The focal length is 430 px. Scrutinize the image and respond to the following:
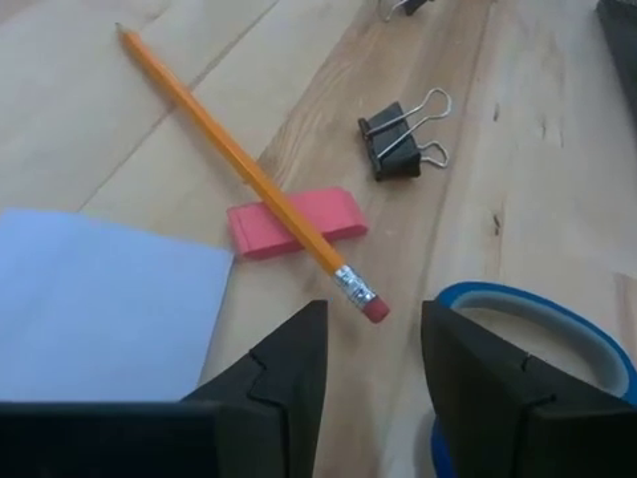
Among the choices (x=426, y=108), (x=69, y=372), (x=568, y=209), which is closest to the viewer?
(x=69, y=372)

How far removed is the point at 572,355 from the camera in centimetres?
14.6

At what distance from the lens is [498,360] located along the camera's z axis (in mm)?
71

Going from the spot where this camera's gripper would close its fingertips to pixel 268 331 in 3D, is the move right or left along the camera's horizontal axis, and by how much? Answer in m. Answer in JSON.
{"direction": "left", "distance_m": 0.030}

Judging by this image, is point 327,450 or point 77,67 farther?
point 77,67

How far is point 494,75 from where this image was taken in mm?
244

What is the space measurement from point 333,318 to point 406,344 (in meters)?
0.025

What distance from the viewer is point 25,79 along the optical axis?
0.601 feet

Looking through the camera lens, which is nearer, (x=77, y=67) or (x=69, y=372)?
(x=69, y=372)

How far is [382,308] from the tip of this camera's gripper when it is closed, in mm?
22

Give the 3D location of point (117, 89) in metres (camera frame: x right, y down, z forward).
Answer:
(-0.086, -0.064, 0.188)

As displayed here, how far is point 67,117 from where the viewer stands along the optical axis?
174 mm

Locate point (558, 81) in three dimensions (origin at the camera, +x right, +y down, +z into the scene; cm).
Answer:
(14.4, -9.5, 25.2)

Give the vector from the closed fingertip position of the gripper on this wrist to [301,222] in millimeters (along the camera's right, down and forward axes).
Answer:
(-20, -25, 39)

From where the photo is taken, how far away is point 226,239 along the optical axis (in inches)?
6.01

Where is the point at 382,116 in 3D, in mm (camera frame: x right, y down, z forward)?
(28, -54, 188)

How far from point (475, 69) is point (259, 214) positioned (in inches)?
6.64

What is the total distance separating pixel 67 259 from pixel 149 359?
0.138ft

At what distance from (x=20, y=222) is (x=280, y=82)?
0.124 meters

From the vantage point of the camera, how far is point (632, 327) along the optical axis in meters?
0.158

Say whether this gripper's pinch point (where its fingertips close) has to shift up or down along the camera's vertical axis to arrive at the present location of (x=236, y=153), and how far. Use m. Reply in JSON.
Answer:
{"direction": "up", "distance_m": 0.052}

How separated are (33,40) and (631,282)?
280 mm

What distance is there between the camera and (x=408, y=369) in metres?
0.135

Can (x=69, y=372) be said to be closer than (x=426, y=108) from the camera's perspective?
Yes

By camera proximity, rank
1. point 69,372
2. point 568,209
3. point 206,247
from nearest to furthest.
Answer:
point 69,372 → point 206,247 → point 568,209

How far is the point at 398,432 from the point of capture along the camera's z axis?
0.124 m

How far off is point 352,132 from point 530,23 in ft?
0.620
